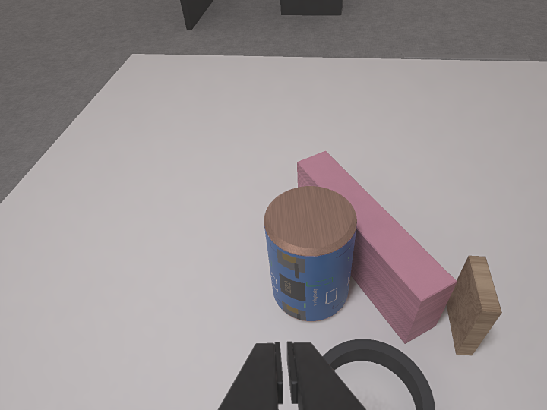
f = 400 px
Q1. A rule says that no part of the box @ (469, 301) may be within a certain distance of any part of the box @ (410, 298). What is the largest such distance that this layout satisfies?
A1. 1.3 cm

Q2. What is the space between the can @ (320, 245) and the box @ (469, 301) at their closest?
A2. 9.0 cm

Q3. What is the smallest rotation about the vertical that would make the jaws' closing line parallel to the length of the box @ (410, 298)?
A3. 64 degrees

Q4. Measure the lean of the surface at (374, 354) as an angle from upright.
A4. 0 degrees

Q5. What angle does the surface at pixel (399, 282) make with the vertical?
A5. 1 degree

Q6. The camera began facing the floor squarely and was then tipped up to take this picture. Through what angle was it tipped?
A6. 44 degrees

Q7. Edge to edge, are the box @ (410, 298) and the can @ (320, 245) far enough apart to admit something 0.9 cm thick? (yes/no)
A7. no

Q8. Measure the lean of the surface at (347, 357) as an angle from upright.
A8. 0 degrees

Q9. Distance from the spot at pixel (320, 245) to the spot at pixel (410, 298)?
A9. 8.5 cm

